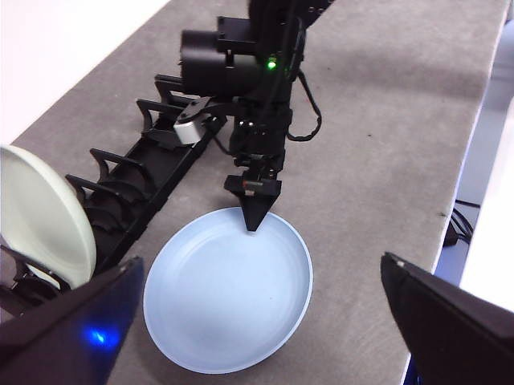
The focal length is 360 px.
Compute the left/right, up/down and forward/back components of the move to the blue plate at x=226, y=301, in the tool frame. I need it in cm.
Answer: 4.4 cm to the left / 19.9 cm down / 24.5 cm forward
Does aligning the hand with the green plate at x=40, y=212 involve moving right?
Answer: no
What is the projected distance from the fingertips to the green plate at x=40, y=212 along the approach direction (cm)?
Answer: 31.1 cm
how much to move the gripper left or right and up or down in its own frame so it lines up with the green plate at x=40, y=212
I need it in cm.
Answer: 28.1 cm to the left / 11.3 cm down
